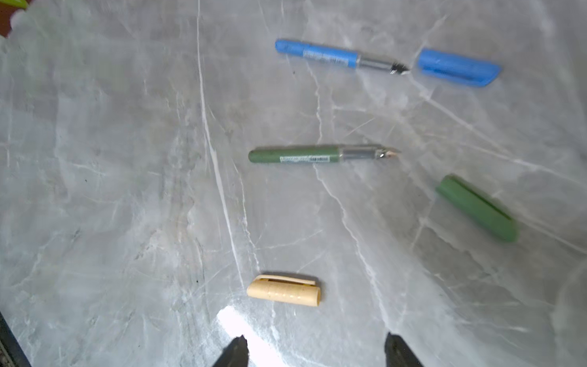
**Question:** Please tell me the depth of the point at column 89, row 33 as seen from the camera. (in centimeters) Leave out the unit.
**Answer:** 35.0

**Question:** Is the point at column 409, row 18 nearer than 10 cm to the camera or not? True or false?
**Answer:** False

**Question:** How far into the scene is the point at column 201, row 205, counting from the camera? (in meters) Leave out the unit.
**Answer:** 0.253

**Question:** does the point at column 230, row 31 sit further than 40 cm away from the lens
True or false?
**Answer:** False

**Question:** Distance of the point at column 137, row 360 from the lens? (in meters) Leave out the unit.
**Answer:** 0.238

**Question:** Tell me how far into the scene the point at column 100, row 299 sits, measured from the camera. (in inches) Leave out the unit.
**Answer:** 10.4

